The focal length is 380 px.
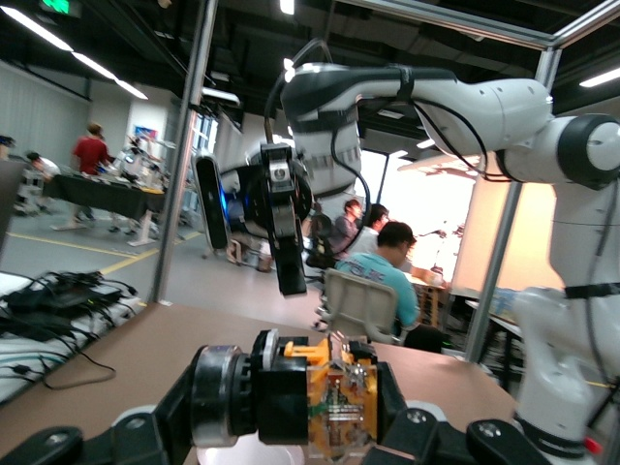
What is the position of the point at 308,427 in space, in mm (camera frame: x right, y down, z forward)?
(-2, 62, 122)

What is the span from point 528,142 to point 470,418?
77.8 cm

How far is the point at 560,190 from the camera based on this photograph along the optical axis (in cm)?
63.3

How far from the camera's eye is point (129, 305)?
132.8 centimetres

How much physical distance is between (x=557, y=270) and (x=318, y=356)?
0.70m

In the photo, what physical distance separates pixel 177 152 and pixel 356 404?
1363 mm

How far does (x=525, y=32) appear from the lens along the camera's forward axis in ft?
4.43

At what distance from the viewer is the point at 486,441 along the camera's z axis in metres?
0.10

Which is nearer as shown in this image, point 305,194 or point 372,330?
point 305,194

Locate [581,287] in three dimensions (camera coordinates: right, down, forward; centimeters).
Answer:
(45.7, 8.6, 63.3)

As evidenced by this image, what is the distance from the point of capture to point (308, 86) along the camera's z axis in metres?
0.45

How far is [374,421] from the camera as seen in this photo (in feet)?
0.40

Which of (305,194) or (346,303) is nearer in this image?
(305,194)

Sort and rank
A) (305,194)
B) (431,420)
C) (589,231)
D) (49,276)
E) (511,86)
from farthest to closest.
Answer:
(49,276) > (589,231) > (511,86) > (305,194) > (431,420)

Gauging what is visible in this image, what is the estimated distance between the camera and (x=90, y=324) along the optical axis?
3.622ft

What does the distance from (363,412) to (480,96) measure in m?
0.52

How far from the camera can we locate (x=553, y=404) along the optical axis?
68.4cm
